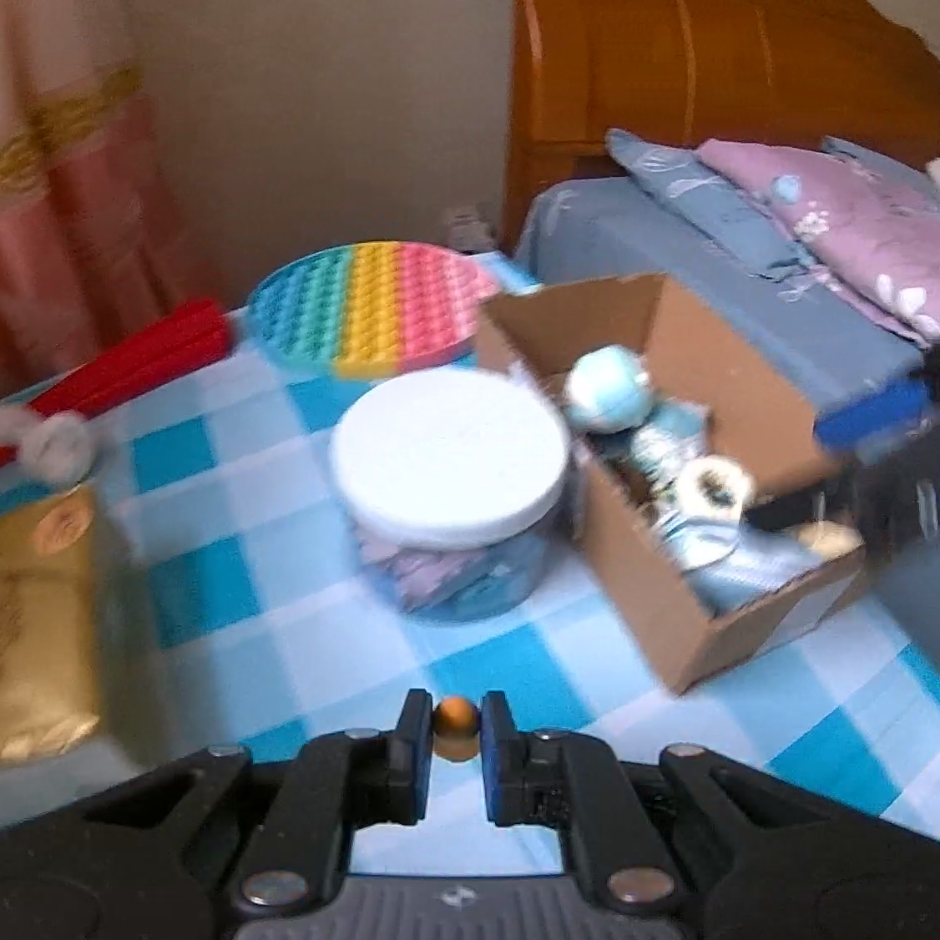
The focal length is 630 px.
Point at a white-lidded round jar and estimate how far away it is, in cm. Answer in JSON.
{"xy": [448, 465], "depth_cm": 24.8}
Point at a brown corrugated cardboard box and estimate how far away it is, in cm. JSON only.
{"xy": [699, 360], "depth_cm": 35.8}
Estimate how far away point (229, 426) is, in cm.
36.9
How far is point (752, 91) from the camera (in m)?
0.961
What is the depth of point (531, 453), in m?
0.252
